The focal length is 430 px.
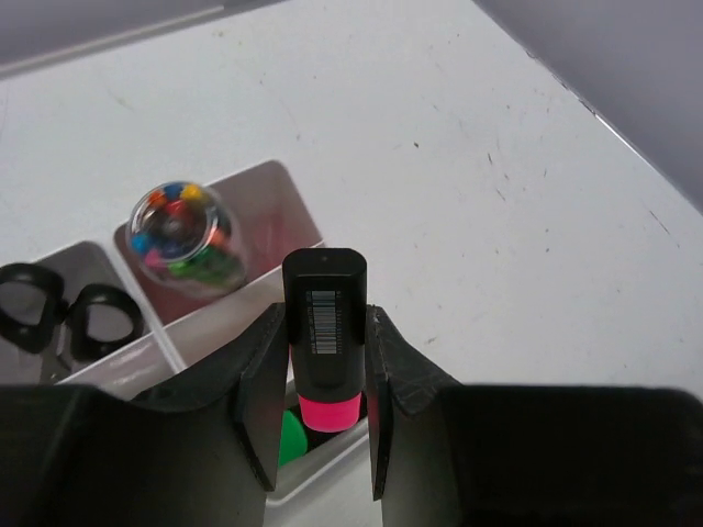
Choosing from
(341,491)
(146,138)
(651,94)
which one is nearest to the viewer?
(341,491)

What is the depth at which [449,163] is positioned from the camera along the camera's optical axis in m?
0.426

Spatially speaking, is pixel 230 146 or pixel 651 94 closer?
pixel 230 146

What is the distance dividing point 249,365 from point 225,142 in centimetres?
34.2

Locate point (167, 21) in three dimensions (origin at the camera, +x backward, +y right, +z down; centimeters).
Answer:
(-45.6, -18.8, -26.3)

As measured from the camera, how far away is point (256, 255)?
0.773ft

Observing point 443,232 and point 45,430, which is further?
point 443,232

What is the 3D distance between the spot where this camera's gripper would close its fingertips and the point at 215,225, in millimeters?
67

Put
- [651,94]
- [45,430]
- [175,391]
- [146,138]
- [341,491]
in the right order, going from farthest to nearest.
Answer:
1. [651,94]
2. [146,138]
3. [341,491]
4. [175,391]
5. [45,430]

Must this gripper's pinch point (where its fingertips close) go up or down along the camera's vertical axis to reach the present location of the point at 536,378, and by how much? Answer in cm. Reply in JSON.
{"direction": "down", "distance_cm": 7.2}

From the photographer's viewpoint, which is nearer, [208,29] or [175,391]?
[175,391]

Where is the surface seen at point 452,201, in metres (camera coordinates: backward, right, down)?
(-0.405, 0.102, -0.062)

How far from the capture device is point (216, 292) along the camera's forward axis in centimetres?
20.5

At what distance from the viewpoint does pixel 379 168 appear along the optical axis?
40.9cm

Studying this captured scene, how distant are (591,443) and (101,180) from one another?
0.402 meters

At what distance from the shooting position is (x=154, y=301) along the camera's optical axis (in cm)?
20.8

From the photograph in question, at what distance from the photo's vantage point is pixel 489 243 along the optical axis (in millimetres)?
392

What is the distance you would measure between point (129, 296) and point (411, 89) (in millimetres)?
380

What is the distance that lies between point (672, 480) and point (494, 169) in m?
0.437

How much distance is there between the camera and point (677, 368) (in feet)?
1.208

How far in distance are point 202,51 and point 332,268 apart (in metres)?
0.404

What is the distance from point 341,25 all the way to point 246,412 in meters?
0.510

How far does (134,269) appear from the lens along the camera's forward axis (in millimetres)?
200

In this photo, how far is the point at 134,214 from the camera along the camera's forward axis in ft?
0.598

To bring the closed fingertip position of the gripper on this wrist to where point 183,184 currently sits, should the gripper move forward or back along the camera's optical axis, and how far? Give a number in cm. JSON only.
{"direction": "forward", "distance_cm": 3.7}

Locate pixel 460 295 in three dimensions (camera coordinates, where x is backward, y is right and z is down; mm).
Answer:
(-365, 99, 24)

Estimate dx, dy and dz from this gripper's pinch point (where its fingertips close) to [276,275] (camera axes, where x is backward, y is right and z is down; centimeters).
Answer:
(-8.0, -3.0, -1.3)
